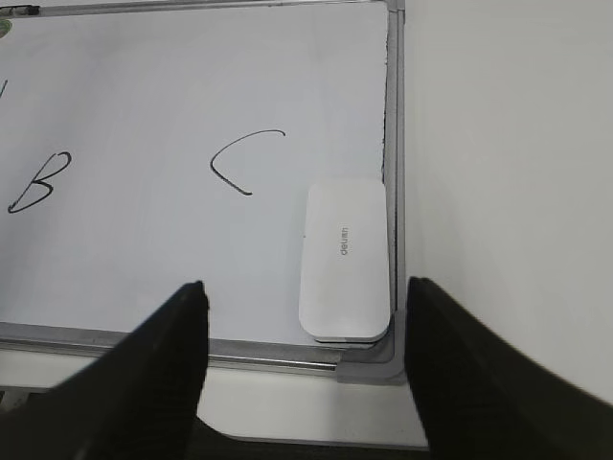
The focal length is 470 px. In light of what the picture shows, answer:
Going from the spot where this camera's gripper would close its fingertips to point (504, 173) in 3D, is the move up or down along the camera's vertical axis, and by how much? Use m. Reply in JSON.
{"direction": "up", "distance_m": 0.059}

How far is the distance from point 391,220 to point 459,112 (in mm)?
150

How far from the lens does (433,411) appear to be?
0.101m

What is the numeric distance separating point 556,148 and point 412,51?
0.187 meters

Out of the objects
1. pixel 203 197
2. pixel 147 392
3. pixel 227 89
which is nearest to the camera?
pixel 147 392

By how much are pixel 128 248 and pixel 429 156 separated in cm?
27.6

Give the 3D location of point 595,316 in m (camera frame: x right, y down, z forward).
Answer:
(0.199, 0.072, 0.329)

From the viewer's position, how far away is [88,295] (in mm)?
377

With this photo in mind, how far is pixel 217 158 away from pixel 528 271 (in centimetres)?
28.3

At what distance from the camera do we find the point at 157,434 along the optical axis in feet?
0.265

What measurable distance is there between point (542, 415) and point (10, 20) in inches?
30.38

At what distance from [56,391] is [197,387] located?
42mm

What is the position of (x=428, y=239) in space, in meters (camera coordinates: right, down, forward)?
(0.097, 0.021, 0.379)

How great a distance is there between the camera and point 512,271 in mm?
356

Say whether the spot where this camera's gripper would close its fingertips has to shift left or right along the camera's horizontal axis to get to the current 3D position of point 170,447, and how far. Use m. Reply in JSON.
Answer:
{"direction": "left", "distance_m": 0.025}

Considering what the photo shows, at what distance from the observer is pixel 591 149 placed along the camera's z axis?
41.3cm

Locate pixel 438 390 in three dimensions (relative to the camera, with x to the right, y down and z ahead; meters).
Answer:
(0.027, 0.037, 0.098)

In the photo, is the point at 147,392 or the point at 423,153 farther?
the point at 423,153

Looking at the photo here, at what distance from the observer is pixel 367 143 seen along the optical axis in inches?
17.01

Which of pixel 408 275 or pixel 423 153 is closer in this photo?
pixel 408 275

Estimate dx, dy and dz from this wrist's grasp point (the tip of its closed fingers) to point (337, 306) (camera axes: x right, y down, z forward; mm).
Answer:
(21, 38, 198)

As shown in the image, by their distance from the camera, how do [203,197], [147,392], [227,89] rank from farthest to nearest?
1. [227,89]
2. [203,197]
3. [147,392]

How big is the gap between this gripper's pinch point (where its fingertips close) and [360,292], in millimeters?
207

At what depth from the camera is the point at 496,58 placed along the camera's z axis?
0.494m

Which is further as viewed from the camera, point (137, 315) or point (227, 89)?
point (227, 89)

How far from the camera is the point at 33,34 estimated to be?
609 millimetres

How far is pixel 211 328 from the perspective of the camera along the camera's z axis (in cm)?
34.8
